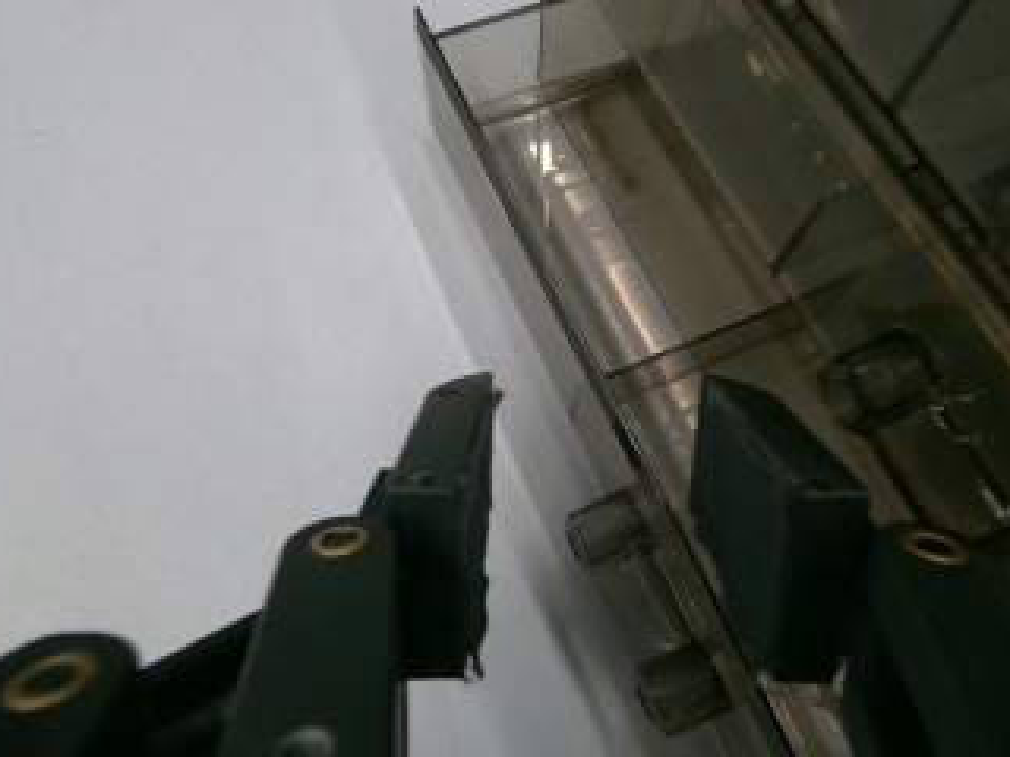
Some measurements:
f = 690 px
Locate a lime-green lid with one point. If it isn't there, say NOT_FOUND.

NOT_FOUND

